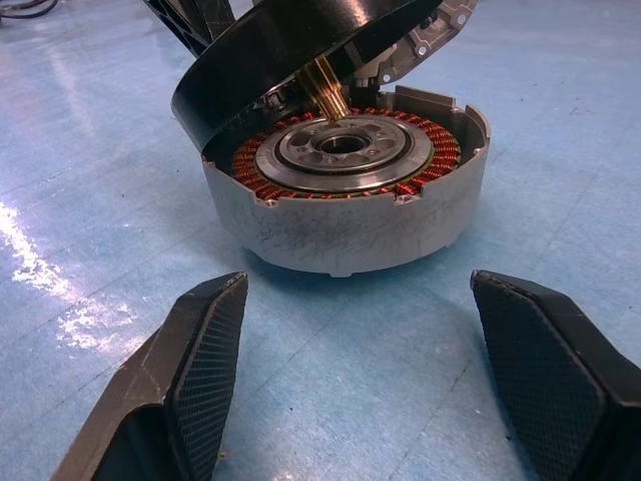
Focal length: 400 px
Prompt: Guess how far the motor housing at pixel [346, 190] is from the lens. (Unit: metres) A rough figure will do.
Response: 0.11 metres

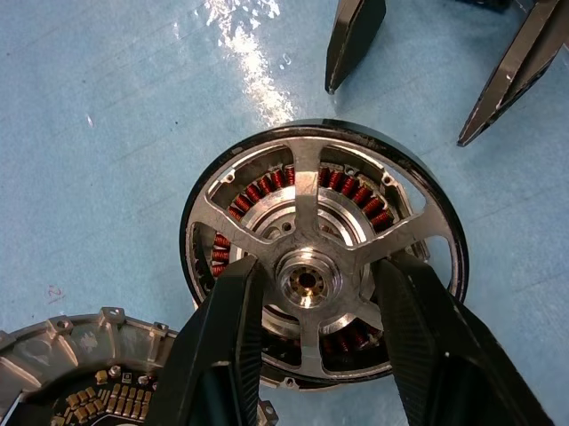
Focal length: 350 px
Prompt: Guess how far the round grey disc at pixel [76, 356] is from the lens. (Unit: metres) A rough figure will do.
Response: 0.10 metres

